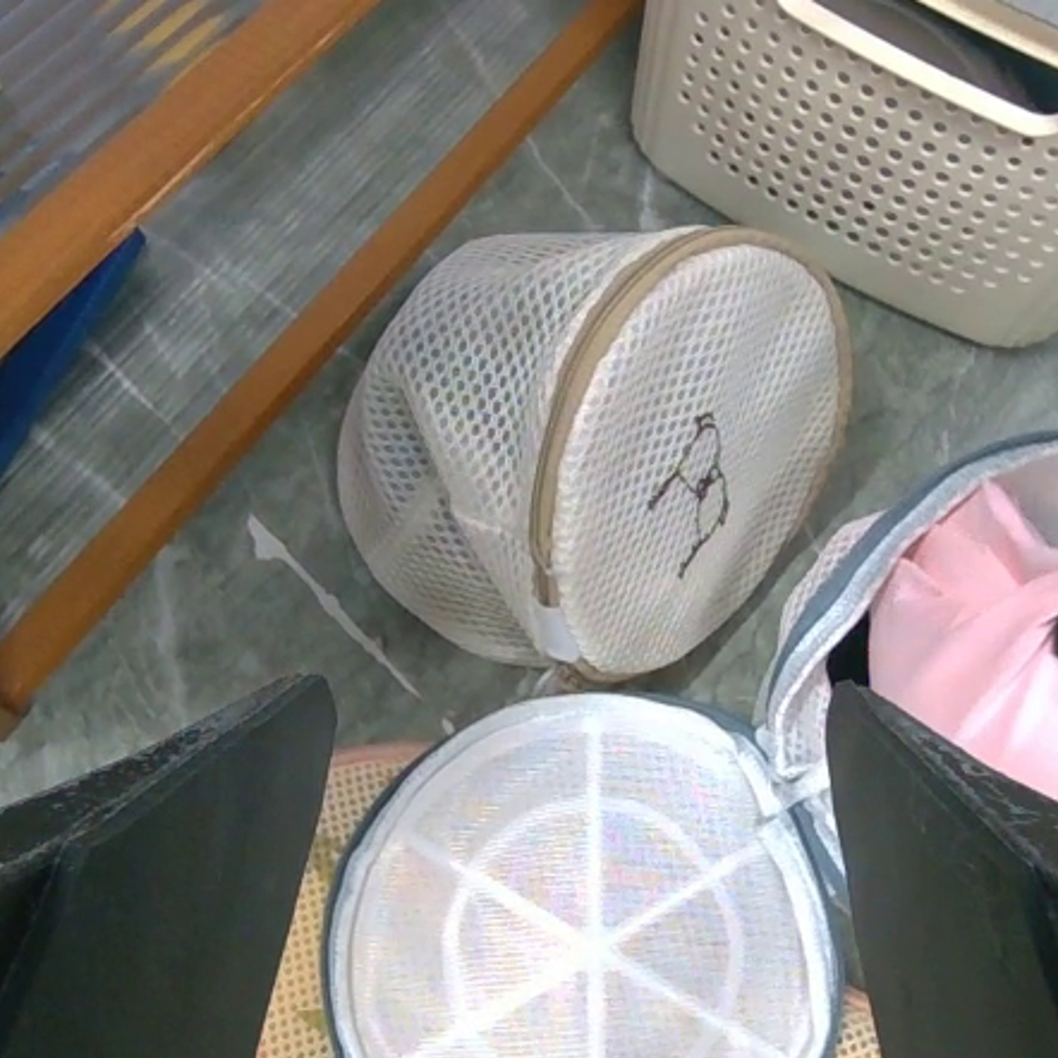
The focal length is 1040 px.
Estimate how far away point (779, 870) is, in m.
0.329
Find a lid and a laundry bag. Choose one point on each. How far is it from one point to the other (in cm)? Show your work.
Lid: pixel (582, 980), depth ≈ 30.7 cm
Laundry bag: pixel (597, 412), depth ≈ 29.1 cm
Gap in the image plane ≈ 16.6 cm
Depth gap = 30.7 - 29.1 = 1.6 cm
Distance = √(gap in the image plane² + depth gap²) = √(16.6² + 1.6²) = 16.7 cm
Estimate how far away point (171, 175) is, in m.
0.280
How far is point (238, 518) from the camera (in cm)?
41.1
